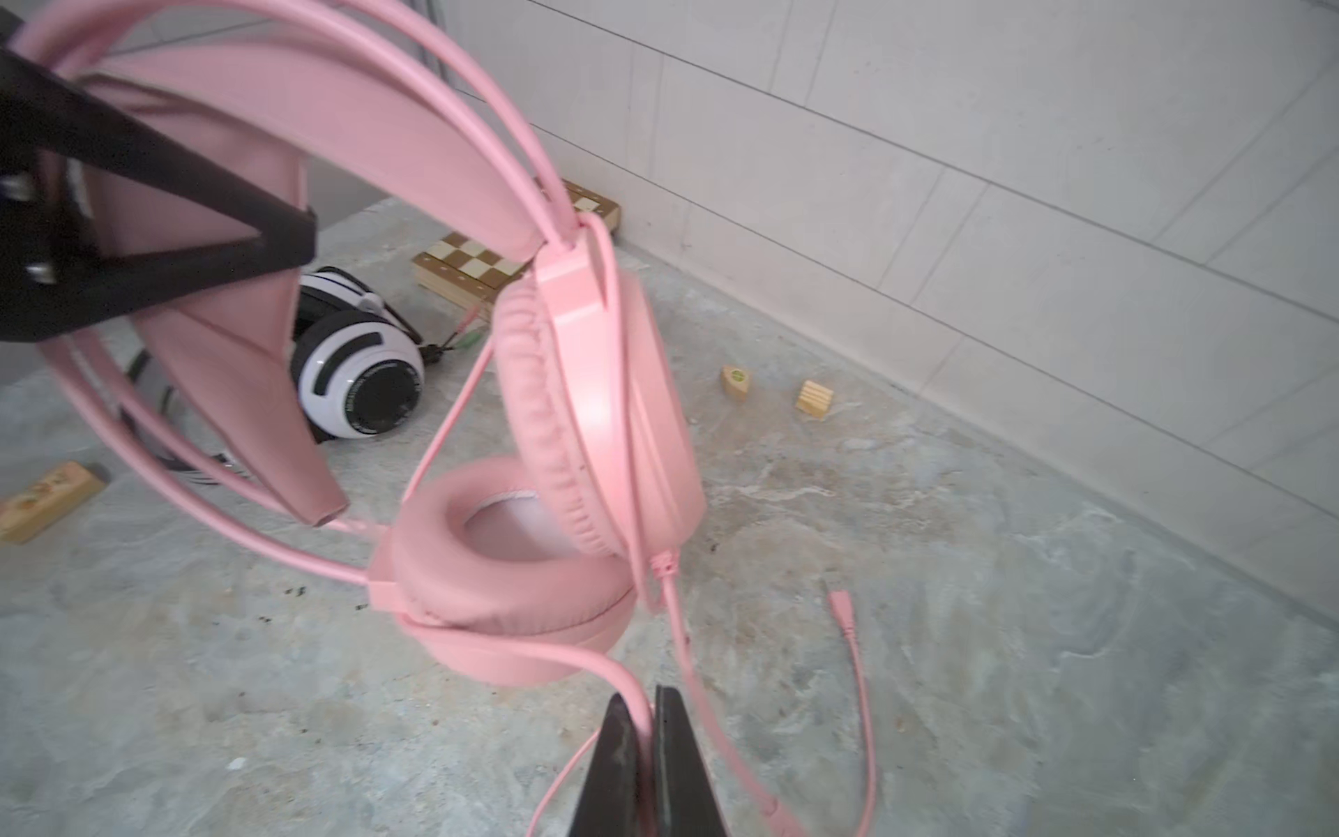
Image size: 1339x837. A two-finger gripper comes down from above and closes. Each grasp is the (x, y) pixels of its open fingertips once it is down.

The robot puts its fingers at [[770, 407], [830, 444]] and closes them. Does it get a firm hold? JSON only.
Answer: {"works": false, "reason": "misses"}

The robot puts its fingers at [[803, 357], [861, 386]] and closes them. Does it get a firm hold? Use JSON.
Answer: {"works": false, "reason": "misses"}

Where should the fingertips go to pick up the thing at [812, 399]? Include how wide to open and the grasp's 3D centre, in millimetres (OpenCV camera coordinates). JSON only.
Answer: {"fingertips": [[789, 391], [835, 412]], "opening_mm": 51, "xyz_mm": [177, -47, 499]}

